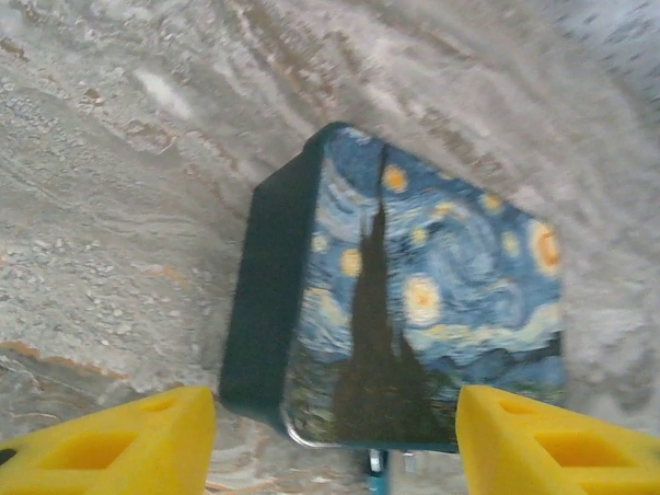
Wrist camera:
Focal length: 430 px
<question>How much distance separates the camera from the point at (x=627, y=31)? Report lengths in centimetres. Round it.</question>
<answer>It's about 51 centimetres away.</answer>
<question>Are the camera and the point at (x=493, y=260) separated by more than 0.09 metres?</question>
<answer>Yes.</answer>
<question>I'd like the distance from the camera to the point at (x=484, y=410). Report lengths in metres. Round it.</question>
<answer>It's about 0.08 metres away.</answer>
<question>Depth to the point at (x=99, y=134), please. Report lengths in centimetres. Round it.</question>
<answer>The camera is 20 centimetres from the point at (x=99, y=134).</answer>
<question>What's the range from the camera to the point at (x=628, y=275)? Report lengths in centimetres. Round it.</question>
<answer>The depth is 48 centimetres.</answer>
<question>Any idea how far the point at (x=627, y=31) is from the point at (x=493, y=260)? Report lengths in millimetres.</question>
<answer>About 477 millimetres, straight-line.</answer>
